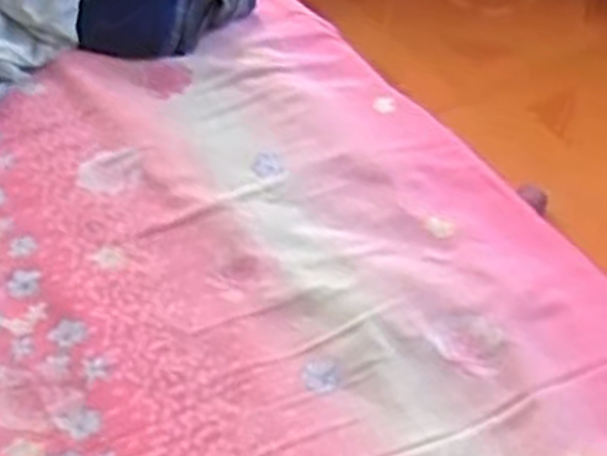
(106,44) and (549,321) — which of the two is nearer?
(549,321)

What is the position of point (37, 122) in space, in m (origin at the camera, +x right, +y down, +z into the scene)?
(-0.311, -0.123, 1.195)

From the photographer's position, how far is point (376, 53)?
2.192 metres

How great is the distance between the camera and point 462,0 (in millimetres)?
2193

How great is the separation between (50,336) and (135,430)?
0.139 metres

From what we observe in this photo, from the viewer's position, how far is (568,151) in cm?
183.6

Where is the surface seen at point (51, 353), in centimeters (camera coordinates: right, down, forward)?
(-22.8, 11.3, 94.5)

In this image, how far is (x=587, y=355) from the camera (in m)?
0.916

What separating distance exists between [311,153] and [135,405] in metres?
0.355

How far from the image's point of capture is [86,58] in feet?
4.153

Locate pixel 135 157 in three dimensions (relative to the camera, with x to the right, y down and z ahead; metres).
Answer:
(-0.185, -0.078, 1.132)

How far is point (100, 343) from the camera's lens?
950 mm

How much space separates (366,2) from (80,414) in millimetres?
1527

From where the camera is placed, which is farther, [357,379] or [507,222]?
[507,222]

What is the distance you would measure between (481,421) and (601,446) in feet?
0.328

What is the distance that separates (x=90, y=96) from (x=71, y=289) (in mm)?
309

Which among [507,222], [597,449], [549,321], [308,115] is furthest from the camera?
[308,115]

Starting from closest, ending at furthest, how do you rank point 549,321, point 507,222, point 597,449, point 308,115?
point 597,449 → point 549,321 → point 507,222 → point 308,115

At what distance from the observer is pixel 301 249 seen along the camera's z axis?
1024mm

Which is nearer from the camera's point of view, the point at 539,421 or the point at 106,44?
the point at 539,421

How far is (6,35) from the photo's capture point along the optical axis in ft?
4.106

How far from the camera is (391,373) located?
91.6cm

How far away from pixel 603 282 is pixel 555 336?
11.2cm
